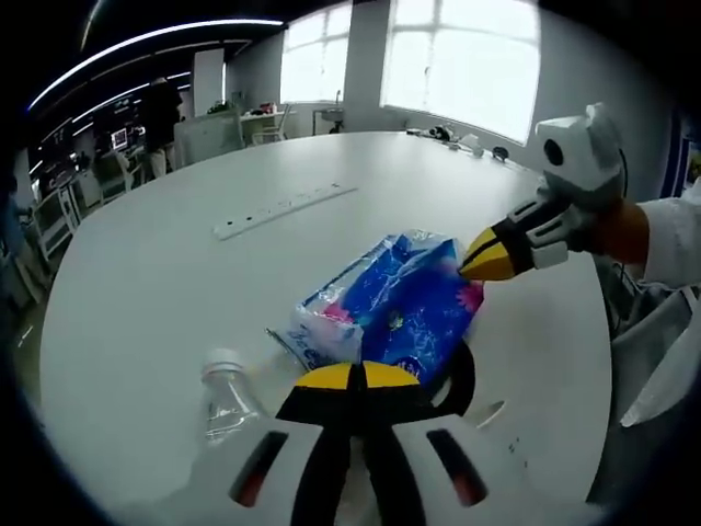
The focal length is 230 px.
### Give the pixel coordinates of the blue tissue pack. If it isn't there, say 'n/a'.
(400,312)

### How far away from the viewer does the spot at pixel (206,340) sit in centimetres?
17.3

### What is the direct line distance between the spot at pixel (229,125) and the spot at pixel (172,343) in centimetres?
144.2

### What's the camera's distance to the power strip in centimetres? If it isn't there, say 'n/a'.
37.0

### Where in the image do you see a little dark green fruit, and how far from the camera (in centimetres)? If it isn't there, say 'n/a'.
n/a

### Where in the image can you see the plastic bottle? If it isn't there, say 'n/a'.
(227,397)

